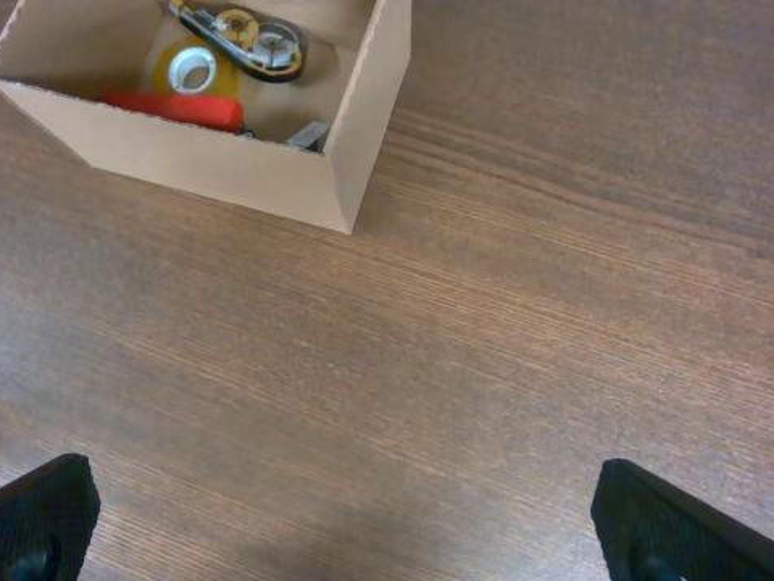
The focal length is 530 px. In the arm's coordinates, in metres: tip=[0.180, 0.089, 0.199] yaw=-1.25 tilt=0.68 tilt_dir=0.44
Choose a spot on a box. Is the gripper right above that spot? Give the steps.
Box: pixel (78, 47)
Going straight down, the gripper lands at: (384, 441)
Offset right in the image ≈ -0.185 m
Offset up in the image ≈ 0.232 m
Image right, in the arm's axes = (cos(yaw), sin(yaw)) = (cos(-1.25), sin(-1.25)) = (0.315, -0.949)
Image up, in the arm's axes = (-sin(yaw), cos(yaw)) = (0.949, 0.315)
Move = offset right · image right + offset up · image up = -0.185 · (0.315, -0.949) + 0.232 · (0.949, 0.315) = (0.162, 0.249) m
New position = tip + move = (0.180, 0.089) + (0.162, 0.249) = (0.342, 0.338) m
Distance to move = √(0.162² + 0.249²) = 0.297 m
Lined up (within 0.02 m)? 0.297 ≥ 0.02, so no
